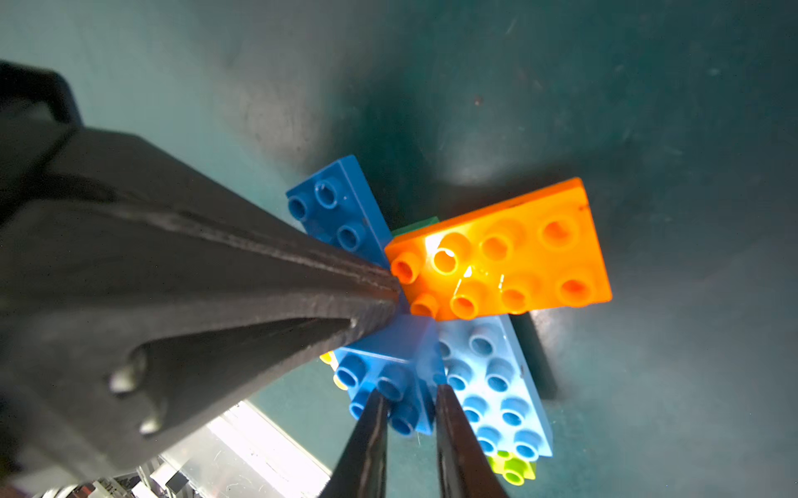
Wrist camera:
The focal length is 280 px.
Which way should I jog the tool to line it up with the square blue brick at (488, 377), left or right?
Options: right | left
right
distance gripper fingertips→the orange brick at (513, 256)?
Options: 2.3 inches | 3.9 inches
2.3 inches
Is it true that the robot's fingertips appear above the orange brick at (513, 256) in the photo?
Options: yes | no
no
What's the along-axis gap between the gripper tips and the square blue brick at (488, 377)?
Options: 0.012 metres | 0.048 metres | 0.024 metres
0.012 metres
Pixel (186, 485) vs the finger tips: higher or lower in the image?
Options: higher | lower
lower
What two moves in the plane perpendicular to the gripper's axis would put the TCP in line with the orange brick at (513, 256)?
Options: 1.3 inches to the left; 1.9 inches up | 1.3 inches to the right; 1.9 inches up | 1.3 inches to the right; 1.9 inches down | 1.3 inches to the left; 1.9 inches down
1.3 inches to the right; 1.9 inches up
